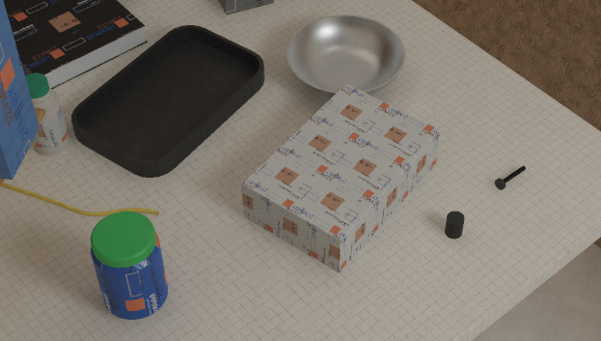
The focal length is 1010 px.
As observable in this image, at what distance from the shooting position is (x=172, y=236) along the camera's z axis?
1.17 m

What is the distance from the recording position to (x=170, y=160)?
4.015 ft

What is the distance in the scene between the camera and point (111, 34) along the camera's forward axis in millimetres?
1364

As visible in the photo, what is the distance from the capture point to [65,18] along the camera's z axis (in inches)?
54.60

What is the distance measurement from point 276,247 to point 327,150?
0.13 meters

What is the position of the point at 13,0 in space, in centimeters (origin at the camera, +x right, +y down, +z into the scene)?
(-39.9, -23.7, 141.5)

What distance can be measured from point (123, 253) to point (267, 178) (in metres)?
0.20

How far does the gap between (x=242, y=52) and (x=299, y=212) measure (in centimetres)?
32.4

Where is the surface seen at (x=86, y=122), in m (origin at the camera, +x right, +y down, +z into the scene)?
(-0.272, -0.061, 1.290)

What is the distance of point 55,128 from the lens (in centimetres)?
122.8

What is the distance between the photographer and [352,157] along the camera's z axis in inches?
45.86

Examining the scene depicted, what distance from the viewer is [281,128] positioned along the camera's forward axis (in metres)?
1.28

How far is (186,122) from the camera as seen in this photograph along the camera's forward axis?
1.29m

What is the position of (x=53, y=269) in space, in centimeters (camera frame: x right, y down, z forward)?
(-27.6, 11.0, 114.0)

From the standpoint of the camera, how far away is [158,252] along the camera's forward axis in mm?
1046
